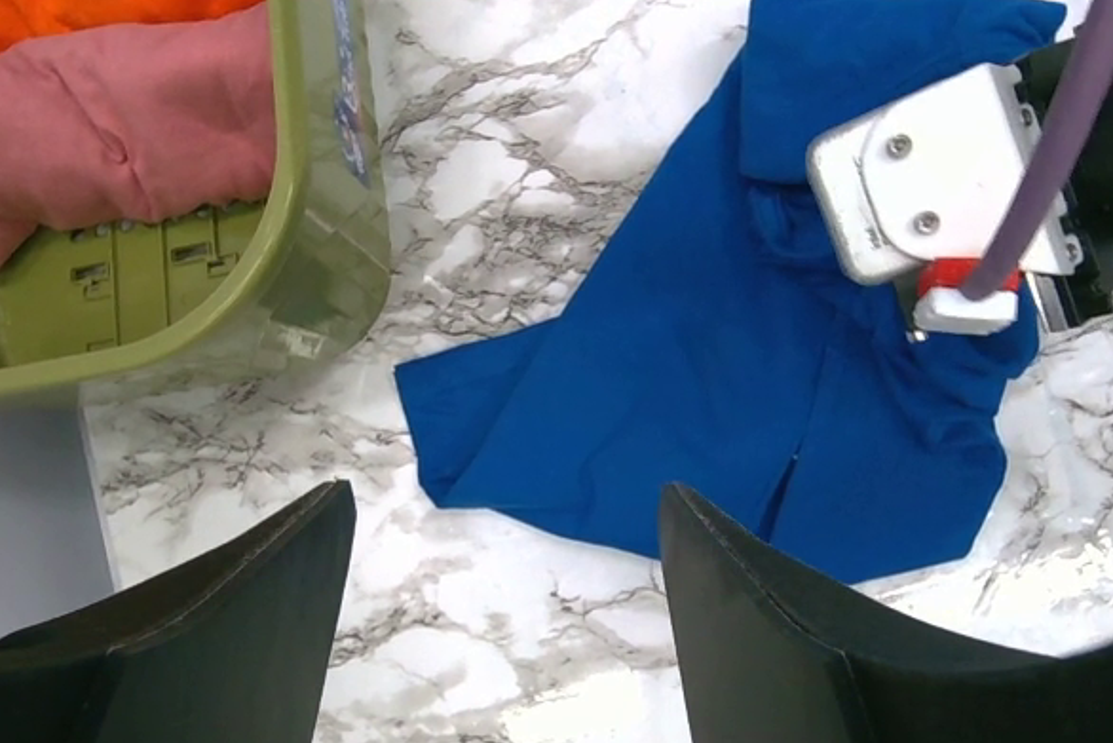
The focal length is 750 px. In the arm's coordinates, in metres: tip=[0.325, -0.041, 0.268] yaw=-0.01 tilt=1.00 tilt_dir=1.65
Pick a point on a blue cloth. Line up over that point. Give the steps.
Blue cloth: pixel (715, 360)
Spot straight below the gripper: (587, 496)
Offset right in the image ≈ 0.064 m
Offset up in the image ≈ 0.068 m
Image right, in the arm's axes = (cos(yaw), sin(yaw)) = (cos(-0.01), sin(-0.01)) = (1.000, -0.010)
Image up, in the arm's axes = (-sin(yaw), cos(yaw)) = (0.010, 1.000)
Move = offset right * image right + offset up * image up = 0.064 * (1.000, -0.010) + 0.068 * (0.010, 1.000) = (0.065, 0.067) m
Goal = tip + move = (0.325, -0.041) + (0.065, 0.067) = (0.390, 0.026) m
Distance to move = sqrt(0.065^2 + 0.067^2) = 0.093 m
Lined up before the move (within 0.02 m)? 0.093 >= 0.02, so no
